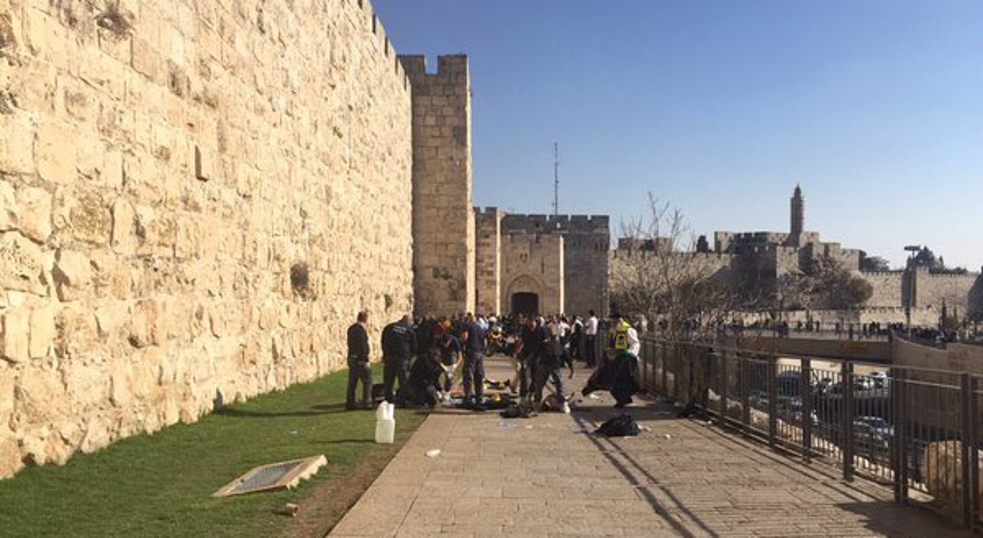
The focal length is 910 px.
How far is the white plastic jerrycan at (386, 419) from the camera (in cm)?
794.1
